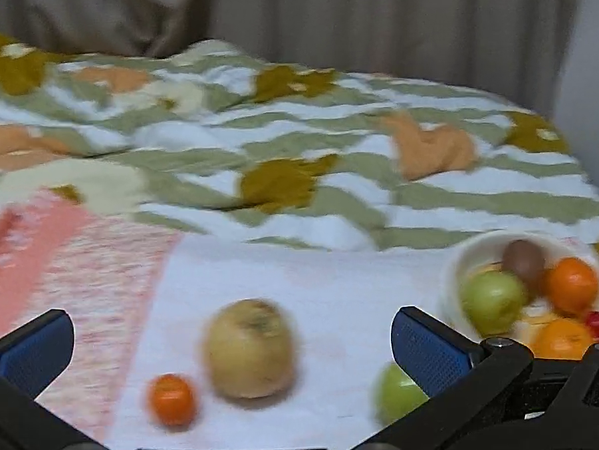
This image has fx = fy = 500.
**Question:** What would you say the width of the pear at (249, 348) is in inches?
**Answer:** 2.6 inches

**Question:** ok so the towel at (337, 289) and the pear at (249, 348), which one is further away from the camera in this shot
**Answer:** the towel

